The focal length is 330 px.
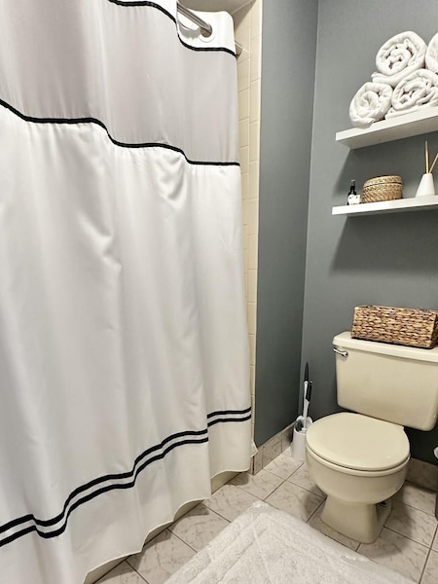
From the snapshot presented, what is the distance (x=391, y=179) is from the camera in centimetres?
150

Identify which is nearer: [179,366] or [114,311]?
[114,311]

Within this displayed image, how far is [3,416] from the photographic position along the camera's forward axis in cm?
76

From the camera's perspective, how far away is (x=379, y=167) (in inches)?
64.1

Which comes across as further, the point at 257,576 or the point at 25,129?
the point at 257,576

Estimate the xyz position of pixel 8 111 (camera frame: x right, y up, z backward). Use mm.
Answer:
(-475, 394, -779)

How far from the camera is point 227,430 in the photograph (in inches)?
54.2

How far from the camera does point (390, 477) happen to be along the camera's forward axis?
1096 millimetres

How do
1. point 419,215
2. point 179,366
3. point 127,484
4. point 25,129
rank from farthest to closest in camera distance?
1. point 419,215
2. point 179,366
3. point 127,484
4. point 25,129

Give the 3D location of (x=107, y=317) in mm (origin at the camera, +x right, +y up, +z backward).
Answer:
(-320, -82, -928)

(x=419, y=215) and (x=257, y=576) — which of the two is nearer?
(x=257, y=576)

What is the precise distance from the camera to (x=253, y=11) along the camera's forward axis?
1.47m

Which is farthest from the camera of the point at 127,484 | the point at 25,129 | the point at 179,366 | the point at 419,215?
the point at 419,215

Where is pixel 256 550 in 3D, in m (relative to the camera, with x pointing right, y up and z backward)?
(0.14, -0.97, -1.13)

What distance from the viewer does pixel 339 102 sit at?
1733 mm

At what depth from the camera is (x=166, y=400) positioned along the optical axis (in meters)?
1.14

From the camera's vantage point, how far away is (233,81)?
52.5 inches

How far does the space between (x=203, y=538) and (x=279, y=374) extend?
33.5 inches

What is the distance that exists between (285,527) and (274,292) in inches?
40.3

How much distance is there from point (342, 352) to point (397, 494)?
0.71 m

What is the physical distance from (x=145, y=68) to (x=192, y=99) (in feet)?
0.72

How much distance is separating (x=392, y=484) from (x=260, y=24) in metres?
1.78

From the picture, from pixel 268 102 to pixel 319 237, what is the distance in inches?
26.2
